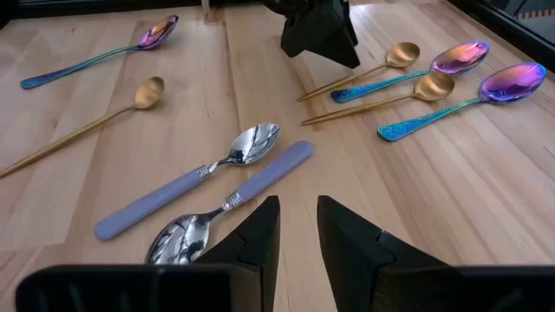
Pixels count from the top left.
Q: The silver spoon located at [253, 143] sideways from the fingers: how far?
A: 3.0 cm left, roughly.
Q: Right or left: which way to slide the gripper toward the purple-and-teal spoon located at [154, 35]?
A: Left, as far as I can tell.
Q: For the fingers to point straight at the gold spoon located at [151, 87], how much horizontal and vertical travel is needed?
A: Move 14.3 cm left and 2.0 cm up.
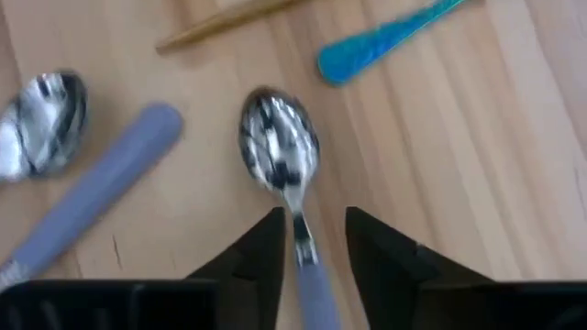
Q: The silver spoon located at [46, 114] sideways from the fingers: how far?
A: 10.7 cm left, roughly.
Q: Right or left: which way to slide the gripper toward the teal handle located at [347, 56]?
A: Right, as far as I can tell.
Q: For the fingers to point straight at the pale lavender handle located at [149, 137], how much horizontal and vertical travel is needed?
A: Move 7.4 cm left and 2.1 cm up.
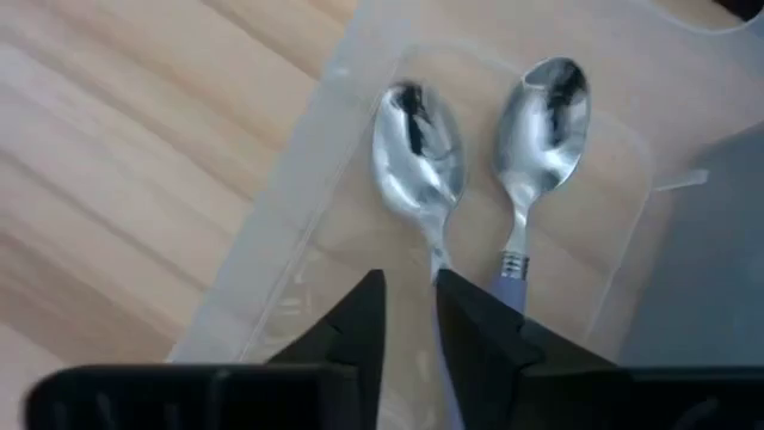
Q: The lilac handle located at [507, 287] sideways from the fingers: how far?
A: 3.6 cm right, roughly.
Q: For the fingers to point straight at the silver spoon located at [418, 153], how much horizontal and vertical travel is needed?
A: Move 0.3 cm right and 2.8 cm up.
